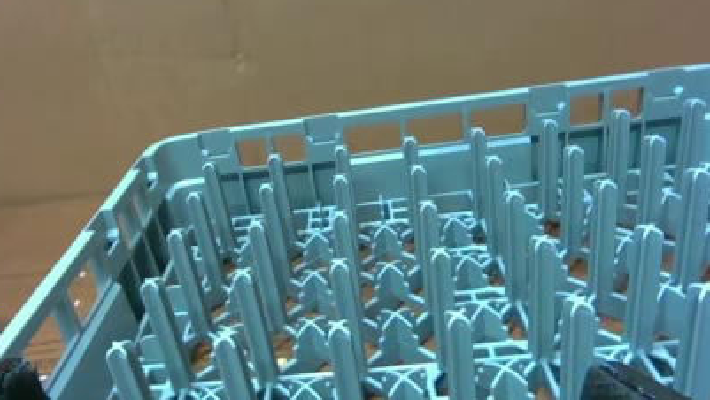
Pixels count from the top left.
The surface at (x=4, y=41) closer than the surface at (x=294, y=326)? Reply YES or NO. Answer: NO
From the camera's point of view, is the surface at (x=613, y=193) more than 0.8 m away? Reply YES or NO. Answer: NO
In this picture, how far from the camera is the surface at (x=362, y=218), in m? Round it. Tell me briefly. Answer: The camera sees the surface at (x=362, y=218) at a depth of 0.50 m.
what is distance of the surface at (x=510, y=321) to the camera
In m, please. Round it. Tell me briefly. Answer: The camera sees the surface at (x=510, y=321) at a depth of 0.39 m.
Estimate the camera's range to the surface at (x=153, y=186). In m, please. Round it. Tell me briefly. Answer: In this image, the depth of the surface at (x=153, y=186) is roughly 0.45 m.
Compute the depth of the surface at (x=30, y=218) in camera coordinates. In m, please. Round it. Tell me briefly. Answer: In this image, the depth of the surface at (x=30, y=218) is roughly 0.63 m.
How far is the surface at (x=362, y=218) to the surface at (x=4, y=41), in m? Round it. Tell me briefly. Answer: The distance from the surface at (x=362, y=218) to the surface at (x=4, y=41) is 0.43 m.
